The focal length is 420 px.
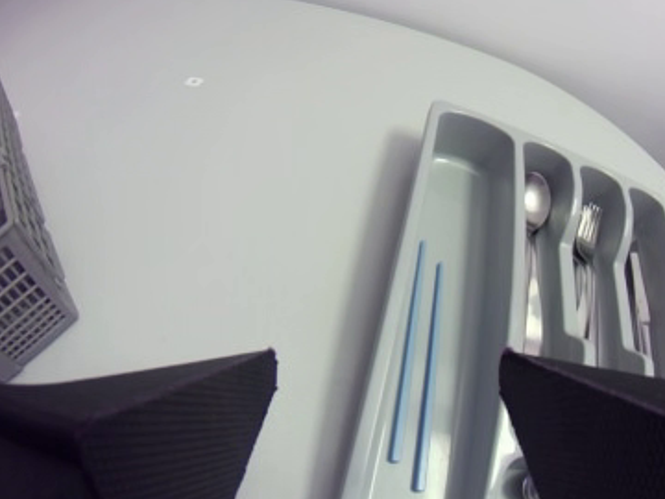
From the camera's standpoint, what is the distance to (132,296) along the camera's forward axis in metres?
0.285

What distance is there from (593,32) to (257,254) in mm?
586

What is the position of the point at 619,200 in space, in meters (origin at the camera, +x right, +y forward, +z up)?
(0.284, 0.347, 0.050)

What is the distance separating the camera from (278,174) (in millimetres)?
367

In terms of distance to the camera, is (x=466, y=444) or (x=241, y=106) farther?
(x=241, y=106)

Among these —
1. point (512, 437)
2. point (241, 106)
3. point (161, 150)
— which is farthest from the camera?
point (241, 106)

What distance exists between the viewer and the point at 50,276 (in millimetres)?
231

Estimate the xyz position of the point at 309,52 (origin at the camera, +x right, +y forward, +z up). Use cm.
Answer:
(-3.5, 48.7, 24.5)

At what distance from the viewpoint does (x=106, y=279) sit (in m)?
0.288

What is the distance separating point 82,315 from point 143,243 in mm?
75

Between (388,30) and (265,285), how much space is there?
44.6 centimetres

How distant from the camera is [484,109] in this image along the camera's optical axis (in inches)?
18.72

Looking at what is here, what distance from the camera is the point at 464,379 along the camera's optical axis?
0.921 ft

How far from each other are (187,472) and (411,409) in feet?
0.740

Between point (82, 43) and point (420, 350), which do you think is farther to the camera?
point (82, 43)

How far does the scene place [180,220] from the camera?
0.326 meters

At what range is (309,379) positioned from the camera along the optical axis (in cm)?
27.1

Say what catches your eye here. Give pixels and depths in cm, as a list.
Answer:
- drawer organizer (455, 200): 37.7 cm
- metal spoon (536, 215): 35.8 cm
- fork (586, 235): 36.3 cm
